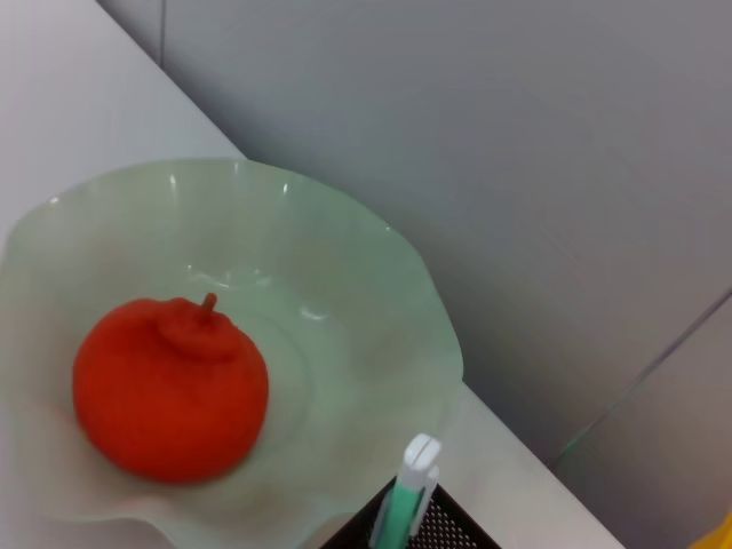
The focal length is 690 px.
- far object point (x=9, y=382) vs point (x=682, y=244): point (x=682, y=244)
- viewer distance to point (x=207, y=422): 0.292 m
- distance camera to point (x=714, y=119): 0.287 m
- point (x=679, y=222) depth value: 0.319 m
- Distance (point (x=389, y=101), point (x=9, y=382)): 0.239 m
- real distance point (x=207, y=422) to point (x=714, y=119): 0.244 m
